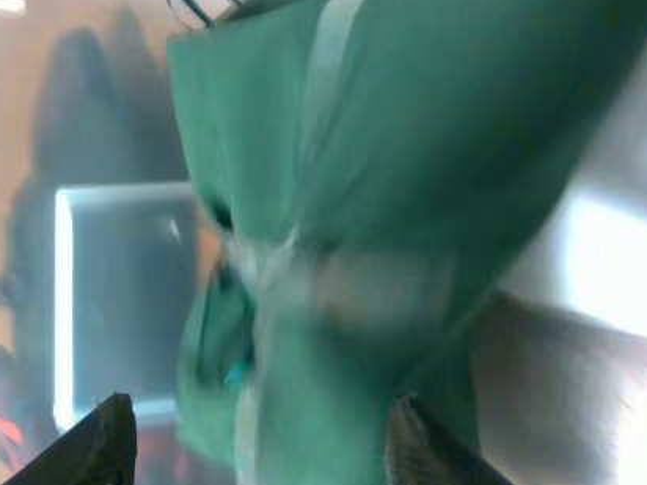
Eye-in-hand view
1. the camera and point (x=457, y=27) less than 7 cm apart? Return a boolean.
false
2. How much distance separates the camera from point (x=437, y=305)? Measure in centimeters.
about 13.1 cm
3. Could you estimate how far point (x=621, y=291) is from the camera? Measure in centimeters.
about 13.8 cm
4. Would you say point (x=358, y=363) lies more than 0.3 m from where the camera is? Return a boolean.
false
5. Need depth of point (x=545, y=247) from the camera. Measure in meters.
about 0.148 m
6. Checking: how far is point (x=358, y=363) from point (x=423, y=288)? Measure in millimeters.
about 25 mm
